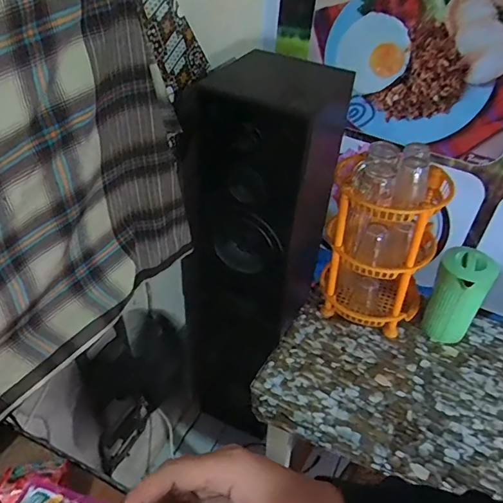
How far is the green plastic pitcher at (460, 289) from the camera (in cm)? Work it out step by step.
Edges: (479, 250), (429, 339)
Physical size ≈ 21.9 cm
Size in pixels = √((479 − 429)² + (339 − 250)²) = 102 px
Focal length ≈ 470 px
Distance from the camera = focal length × physical size / size in pixels = 470 × 21.9 / 102 = 100.9 cm
